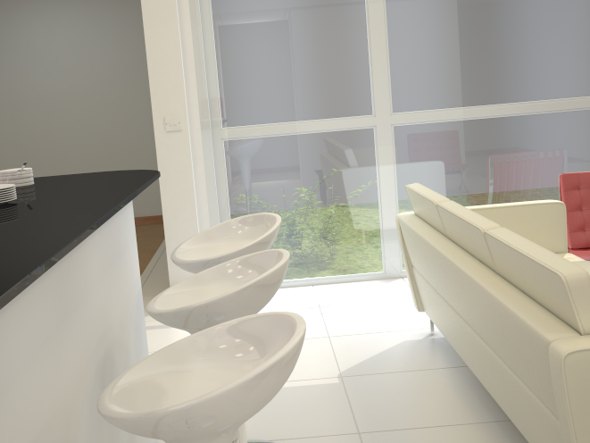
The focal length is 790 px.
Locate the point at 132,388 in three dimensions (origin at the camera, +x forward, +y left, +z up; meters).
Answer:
(1.67, 0.34, -0.35)

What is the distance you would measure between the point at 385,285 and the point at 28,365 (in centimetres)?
455

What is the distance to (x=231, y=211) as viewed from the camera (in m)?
6.07

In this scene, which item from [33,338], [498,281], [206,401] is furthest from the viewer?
[498,281]

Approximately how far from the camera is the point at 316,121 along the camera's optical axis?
19.7ft

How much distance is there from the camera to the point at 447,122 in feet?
19.9

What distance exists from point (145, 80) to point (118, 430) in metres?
7.84

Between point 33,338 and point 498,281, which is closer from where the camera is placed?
point 33,338

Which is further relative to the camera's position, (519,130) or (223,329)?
(519,130)

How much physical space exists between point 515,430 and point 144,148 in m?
7.37

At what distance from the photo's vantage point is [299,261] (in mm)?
6160

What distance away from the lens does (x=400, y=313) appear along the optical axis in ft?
17.2

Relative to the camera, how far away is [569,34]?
19.7 ft

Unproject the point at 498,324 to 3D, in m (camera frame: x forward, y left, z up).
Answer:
(2.82, -0.71, -0.36)

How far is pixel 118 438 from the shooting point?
8.16ft

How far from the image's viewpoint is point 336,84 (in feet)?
19.6

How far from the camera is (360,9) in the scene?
589cm

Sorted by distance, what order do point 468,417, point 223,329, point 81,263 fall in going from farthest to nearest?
point 468,417 > point 81,263 > point 223,329

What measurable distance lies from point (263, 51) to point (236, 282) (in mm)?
3693

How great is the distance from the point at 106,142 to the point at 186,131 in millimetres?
4428

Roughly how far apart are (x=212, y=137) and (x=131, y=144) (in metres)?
4.26

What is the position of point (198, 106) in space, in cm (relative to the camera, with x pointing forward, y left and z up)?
(587, 72, 86)

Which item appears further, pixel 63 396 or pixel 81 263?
pixel 81 263
